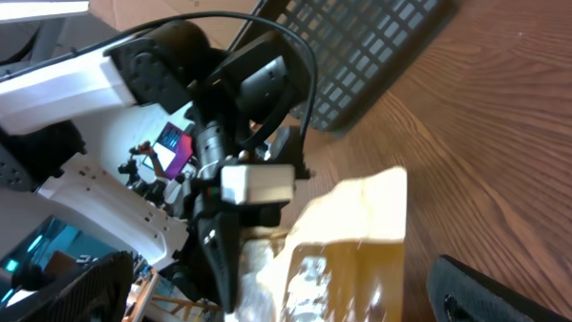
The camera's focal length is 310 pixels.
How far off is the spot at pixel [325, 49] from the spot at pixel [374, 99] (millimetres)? 144
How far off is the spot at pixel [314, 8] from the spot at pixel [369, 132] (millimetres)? 227
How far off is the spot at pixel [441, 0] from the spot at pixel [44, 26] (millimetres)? 4018
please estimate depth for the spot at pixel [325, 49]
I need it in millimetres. 538
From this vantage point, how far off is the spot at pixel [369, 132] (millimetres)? 542
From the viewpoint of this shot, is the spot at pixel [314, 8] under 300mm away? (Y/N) N
